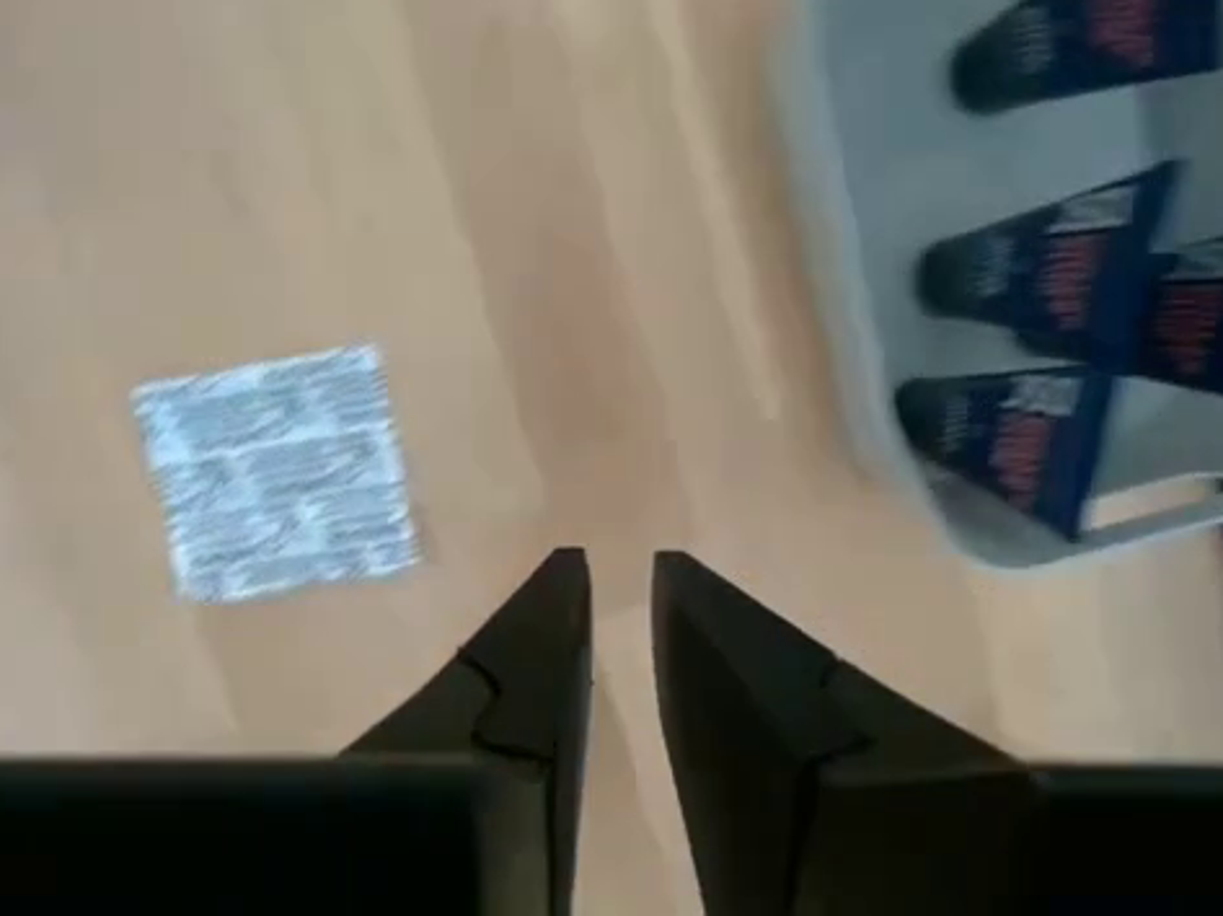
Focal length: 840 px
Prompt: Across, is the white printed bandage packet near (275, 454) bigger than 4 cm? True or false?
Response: true

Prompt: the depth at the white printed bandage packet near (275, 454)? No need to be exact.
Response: 31 cm

